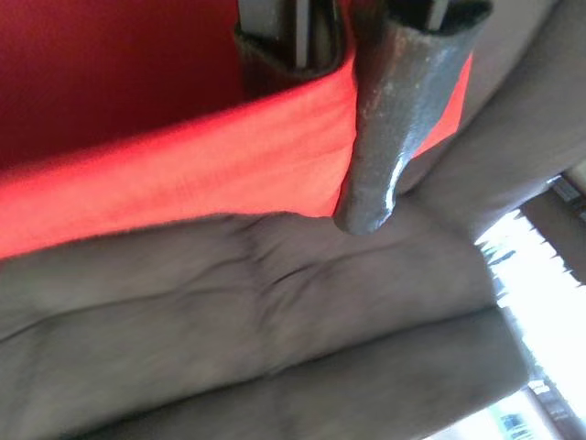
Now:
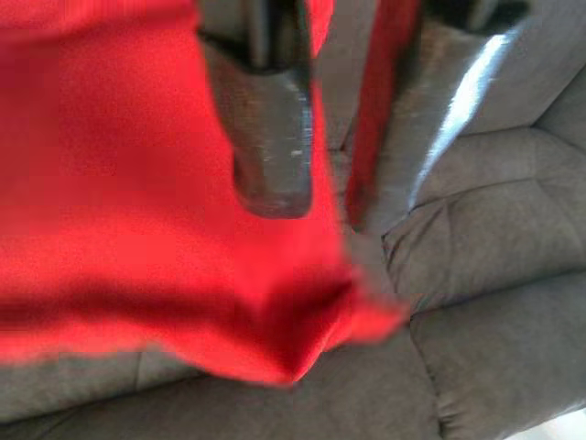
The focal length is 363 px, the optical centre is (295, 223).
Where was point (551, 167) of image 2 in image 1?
[416, 235]
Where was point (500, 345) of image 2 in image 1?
[346, 399]
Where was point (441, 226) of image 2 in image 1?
[313, 291]
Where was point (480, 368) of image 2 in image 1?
[325, 420]
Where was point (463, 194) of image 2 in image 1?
[334, 262]
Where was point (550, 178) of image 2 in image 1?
[414, 244]
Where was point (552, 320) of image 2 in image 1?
[393, 375]
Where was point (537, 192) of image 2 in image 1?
[400, 258]
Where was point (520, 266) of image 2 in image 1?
[377, 325]
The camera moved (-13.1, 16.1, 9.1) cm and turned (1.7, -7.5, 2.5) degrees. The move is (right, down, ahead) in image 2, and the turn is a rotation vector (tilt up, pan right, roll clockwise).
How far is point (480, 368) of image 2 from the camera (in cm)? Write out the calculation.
In image 1: (325, 420)
Lens distortion: small
Without the rotation = (325, 420) rotated by (-1.7, 7.5, -2.5) degrees = (384, 436)
Disparity in x = 384 - 480 = -96 px
Pixels from centre = 384 - 295 = 89 px
Depth = (focal length * move right - pixels from centre * move ahead) / disparity = (363 * (-13.1) - 89 * 9.1) / (-96) = (-4755.3 - 809.9) / (-96) = -5565.2 / (-96) = 58.0 cm
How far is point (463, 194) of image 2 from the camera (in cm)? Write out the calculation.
In image 1: (334, 262)
Lens distortion: small
Without the rotation = (334, 262) rotated by (-1.7, 7.5, -2.5) degrees = (385, 271)
Disparity in x = 385 - 463 = -78 px
Pixels from centre = 385 - 295 = 90 px
Depth = (focal length * move right - pixels from centre * move ahead) / disparity = (363 * (-13.1) - 90 * 9.1) / (-78) = (-4755.3 - 819) / (-78) = -5574.3 / (-78) = 71.5 cm
